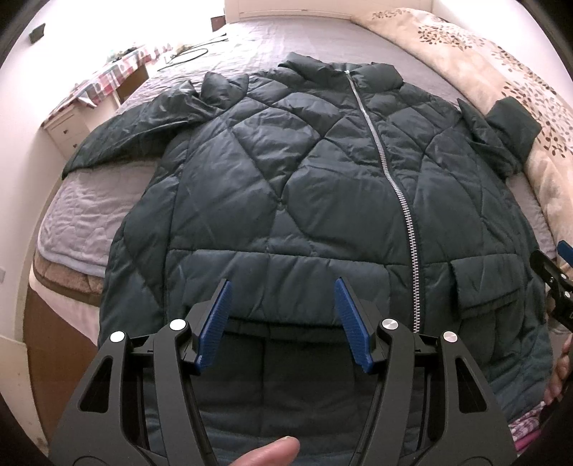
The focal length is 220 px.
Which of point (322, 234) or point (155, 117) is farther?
point (155, 117)

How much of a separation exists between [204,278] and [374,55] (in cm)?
75.9

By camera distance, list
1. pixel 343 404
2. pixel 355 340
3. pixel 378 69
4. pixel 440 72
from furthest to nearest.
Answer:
pixel 440 72 > pixel 378 69 > pixel 343 404 > pixel 355 340

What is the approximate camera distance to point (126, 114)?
0.289 m

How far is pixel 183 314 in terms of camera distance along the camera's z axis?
0.424 feet

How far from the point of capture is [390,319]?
0.246ft

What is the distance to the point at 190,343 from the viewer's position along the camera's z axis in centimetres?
6.7

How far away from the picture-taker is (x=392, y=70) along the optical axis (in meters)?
0.314

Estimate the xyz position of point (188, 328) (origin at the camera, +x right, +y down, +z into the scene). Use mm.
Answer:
(-37, 38, 71)

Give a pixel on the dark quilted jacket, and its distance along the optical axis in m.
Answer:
[305, 185], 0.173 m

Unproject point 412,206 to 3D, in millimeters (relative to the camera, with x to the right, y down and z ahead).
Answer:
(111, -19, 167)

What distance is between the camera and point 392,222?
0.159m

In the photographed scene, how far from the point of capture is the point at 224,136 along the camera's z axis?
20.4 centimetres

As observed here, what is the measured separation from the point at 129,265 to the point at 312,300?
14.5 centimetres

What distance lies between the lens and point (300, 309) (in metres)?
0.129

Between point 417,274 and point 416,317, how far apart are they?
3.3 cm

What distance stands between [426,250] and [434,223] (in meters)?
0.029

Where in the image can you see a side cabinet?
[106, 77]

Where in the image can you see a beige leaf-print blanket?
(501, 72)

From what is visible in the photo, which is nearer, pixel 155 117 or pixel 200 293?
pixel 200 293

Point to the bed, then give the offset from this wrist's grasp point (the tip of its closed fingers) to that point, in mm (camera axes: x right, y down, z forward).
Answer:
[230, 47], offset (-190, -663, 415)
